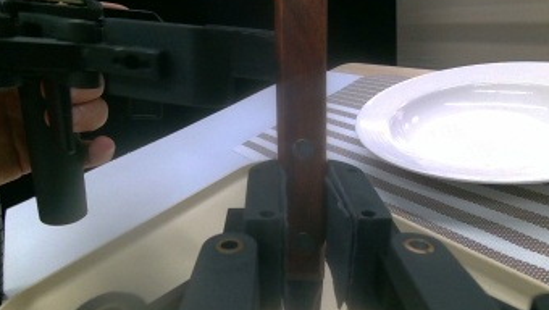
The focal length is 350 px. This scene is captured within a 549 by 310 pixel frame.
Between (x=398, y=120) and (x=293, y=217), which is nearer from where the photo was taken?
(x=293, y=217)

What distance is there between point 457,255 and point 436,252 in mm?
163

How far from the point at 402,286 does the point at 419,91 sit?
0.347 m

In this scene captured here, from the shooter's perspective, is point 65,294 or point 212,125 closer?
point 65,294

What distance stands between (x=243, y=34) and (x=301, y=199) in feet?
0.353

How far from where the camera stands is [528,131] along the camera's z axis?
11.66 inches

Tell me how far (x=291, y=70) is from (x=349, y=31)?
3.579 ft

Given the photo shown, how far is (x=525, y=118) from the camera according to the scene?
1.020 ft

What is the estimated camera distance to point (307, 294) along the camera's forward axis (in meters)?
0.086

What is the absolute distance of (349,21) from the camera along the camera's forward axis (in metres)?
1.083

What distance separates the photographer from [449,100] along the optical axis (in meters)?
0.363

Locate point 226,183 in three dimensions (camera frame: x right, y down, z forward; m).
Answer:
(-0.047, 0.028, 0.342)

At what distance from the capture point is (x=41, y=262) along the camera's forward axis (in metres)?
0.309

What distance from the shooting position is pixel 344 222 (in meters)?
0.077

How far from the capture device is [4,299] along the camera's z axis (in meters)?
0.276

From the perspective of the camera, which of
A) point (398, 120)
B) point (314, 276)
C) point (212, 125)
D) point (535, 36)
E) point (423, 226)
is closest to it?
point (314, 276)

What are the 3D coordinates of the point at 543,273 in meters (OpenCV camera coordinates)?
(0.148, 0.065, 0.191)

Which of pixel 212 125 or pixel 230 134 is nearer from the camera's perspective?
pixel 230 134

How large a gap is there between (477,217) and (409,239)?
20.2 cm

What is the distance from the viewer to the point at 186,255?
27.0 cm

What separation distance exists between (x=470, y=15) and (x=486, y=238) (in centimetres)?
138.7

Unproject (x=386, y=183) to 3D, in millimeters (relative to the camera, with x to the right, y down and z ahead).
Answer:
(94, 24, 294)

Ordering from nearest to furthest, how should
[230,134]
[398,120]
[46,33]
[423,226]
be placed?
[46,33] < [423,226] < [398,120] < [230,134]
